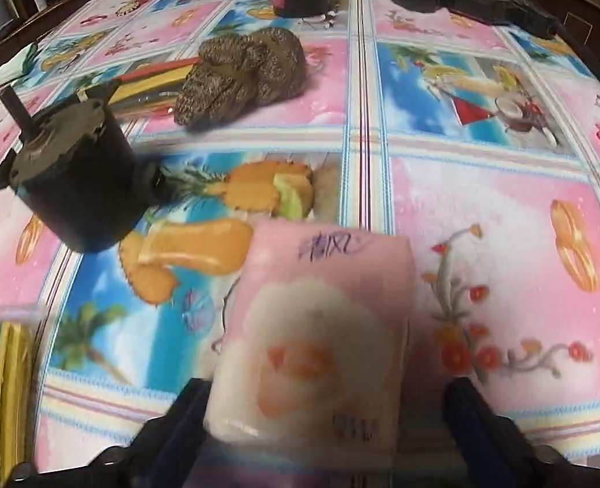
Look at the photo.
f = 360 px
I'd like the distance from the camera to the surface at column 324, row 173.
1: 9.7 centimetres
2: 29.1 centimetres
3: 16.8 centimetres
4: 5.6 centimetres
3: 16.8 centimetres
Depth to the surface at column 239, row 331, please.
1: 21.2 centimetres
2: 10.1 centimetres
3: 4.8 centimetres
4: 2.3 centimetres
2: 10.1 centimetres
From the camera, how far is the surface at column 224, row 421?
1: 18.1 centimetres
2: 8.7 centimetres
2: 8.7 centimetres
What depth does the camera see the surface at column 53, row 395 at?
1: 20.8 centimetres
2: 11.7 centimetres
2: 11.7 centimetres
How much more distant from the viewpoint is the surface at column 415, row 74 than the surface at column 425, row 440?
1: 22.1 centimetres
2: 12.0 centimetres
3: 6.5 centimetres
2: 12.0 centimetres
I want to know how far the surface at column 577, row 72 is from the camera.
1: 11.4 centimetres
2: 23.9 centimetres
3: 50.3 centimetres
2: 23.9 centimetres
